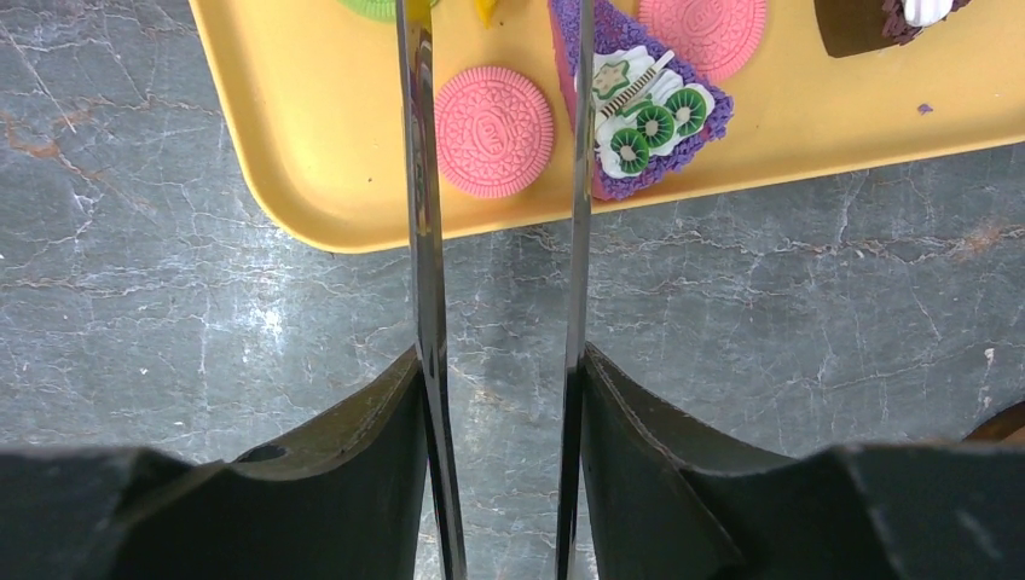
When you look at this picture and think about how far things are from the camera, which would you say is nearer, the purple cake wedge at [660, 127] or the pink macaron at [492, 111]? Answer in JSON.
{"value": "purple cake wedge"}
Would you say the pink macaron at [492, 111] is wider than 2 cm? Answer in JSON.
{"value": true}
Depth reading at the tray, in centimetres? Answer in JSON.
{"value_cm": 17.5}
